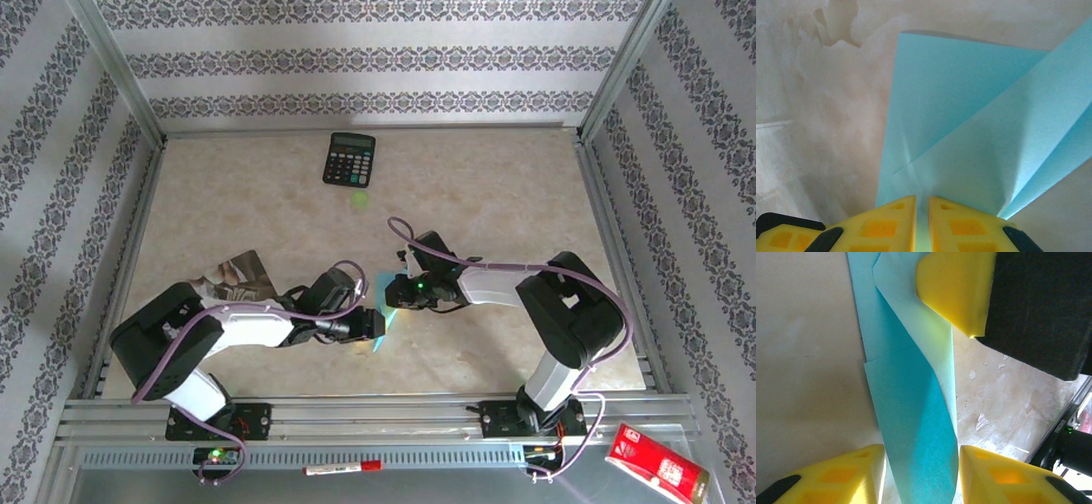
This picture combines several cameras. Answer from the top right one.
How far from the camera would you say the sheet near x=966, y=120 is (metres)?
That's 0.076 metres.
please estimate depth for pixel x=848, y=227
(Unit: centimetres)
Estimated at 6.4 centimetres.
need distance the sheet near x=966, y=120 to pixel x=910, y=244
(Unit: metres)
0.045 metres
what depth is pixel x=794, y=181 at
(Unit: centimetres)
18.2 centimetres or so.
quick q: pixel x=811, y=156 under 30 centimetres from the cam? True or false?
true
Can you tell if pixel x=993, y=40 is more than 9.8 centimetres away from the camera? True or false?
false
